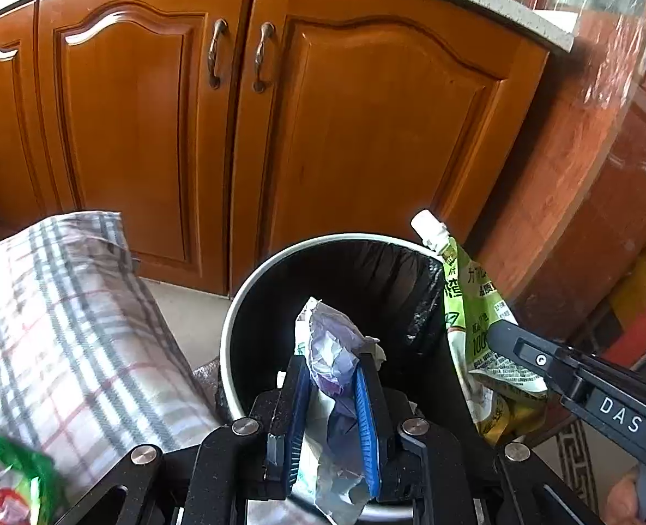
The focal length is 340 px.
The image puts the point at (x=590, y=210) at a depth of three hundred seventy-eight millimetres.
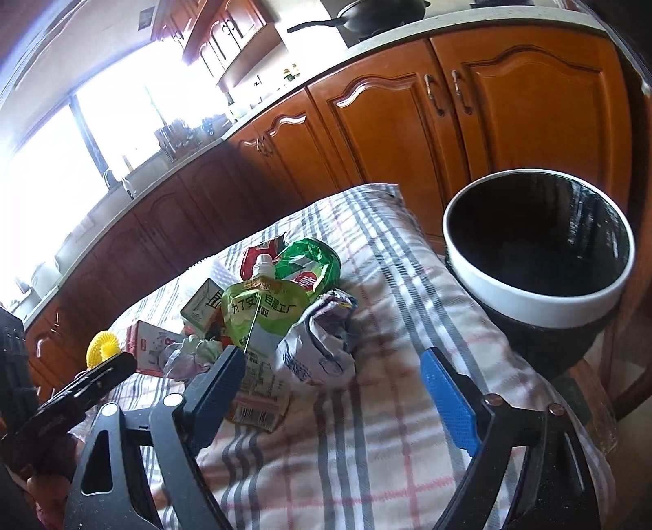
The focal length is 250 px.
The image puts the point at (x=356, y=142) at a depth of seven hundred twenty-three millimetres.
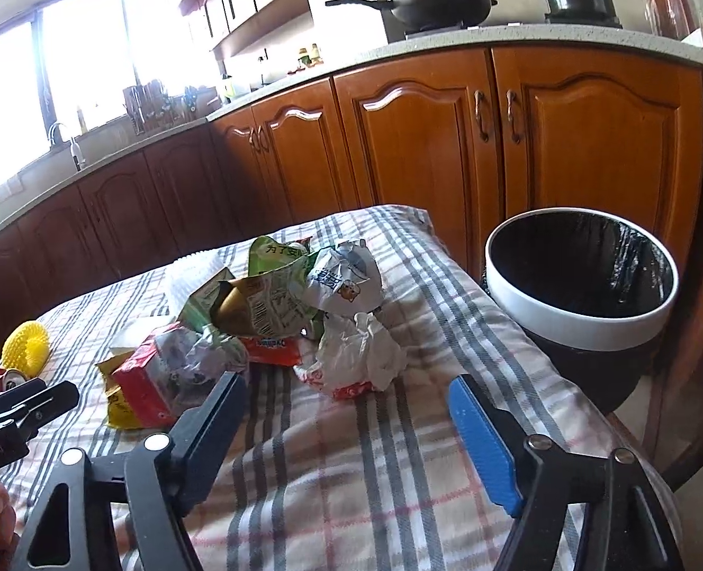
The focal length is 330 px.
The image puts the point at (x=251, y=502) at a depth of one hundred forty-nine millimetres.
